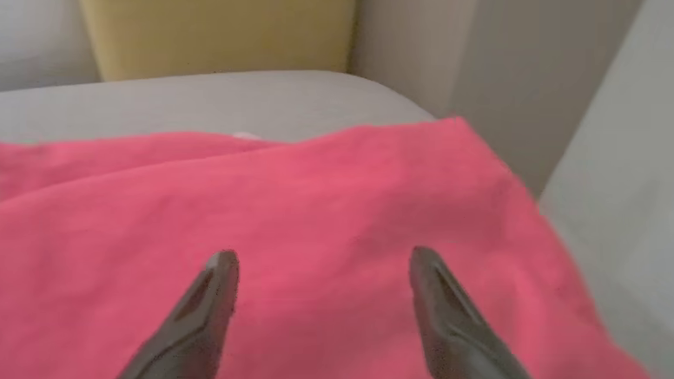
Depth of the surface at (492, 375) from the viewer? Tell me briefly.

About 6.9 cm.

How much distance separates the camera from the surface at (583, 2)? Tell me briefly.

About 44.4 cm.

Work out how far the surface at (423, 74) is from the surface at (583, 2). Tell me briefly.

Looks like 16.5 cm.

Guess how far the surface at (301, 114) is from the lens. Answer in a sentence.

The camera is 35.3 cm from the surface at (301, 114).

